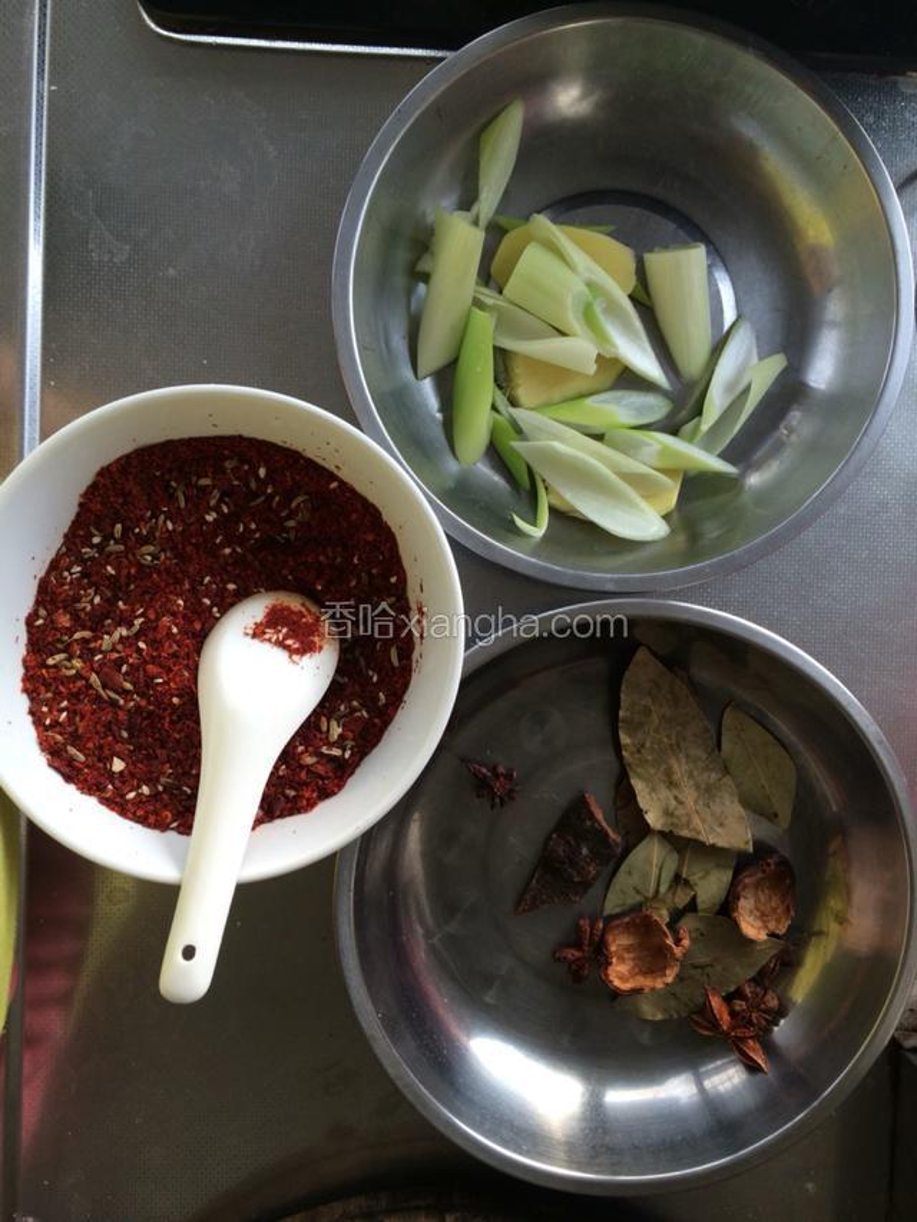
how far is it the white ceramic spoon at <237, 772> to the spoon handle at <211, 864> -> The distance is about 3 cm.
How long is the bay leaf at <677, 758> in reality? -> It's 7 cm long.
Can you estimate how wide the bay leaf at <677, 758> actually is? -> I'd put it at 3 cm.
What is the true 3D distance from the green onion piece at <603, 307> to the bay leaf at <677, 758>? -> Around 16 cm.
Determine the length of the green onion piece at <603, 307>. -> I'd say 8 cm.
I want to know how far the white ceramic spoon at <237, 772> is from the camera. -> Somewhere near 42 cm.
